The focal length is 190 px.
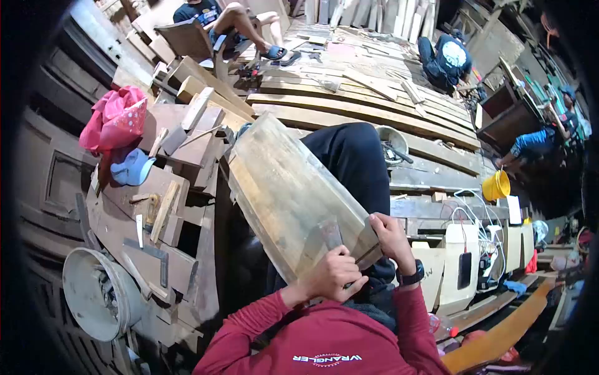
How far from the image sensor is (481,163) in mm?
1513

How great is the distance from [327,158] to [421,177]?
119.7cm

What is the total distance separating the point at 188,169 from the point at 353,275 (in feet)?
2.142

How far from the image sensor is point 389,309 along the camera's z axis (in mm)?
345

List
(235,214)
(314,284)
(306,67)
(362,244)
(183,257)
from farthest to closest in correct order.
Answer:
(306,67) → (235,214) → (183,257) → (362,244) → (314,284)

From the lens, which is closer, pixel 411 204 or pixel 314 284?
pixel 314 284

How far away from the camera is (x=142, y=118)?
515mm

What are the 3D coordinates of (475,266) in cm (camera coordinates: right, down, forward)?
(75.3, 36.8, 53.5)

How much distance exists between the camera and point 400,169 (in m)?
1.368

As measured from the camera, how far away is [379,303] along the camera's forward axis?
36.8 centimetres

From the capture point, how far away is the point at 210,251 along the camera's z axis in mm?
697

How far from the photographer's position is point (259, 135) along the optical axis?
60.4 centimetres

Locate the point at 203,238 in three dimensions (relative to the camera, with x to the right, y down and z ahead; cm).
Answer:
(-41.0, 21.7, 66.4)

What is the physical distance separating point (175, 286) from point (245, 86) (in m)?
1.734

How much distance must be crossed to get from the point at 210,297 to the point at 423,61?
2.856 metres

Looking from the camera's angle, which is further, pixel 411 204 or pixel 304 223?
pixel 411 204

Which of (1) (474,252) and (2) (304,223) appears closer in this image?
(2) (304,223)

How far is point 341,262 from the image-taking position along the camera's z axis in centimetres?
32.9

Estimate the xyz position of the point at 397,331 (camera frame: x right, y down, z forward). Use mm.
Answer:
(214, 344, 309)

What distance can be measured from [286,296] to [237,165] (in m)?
0.445

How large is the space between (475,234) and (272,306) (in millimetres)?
917

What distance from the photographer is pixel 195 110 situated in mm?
567

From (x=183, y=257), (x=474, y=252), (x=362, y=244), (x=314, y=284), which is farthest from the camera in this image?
(x=474, y=252)
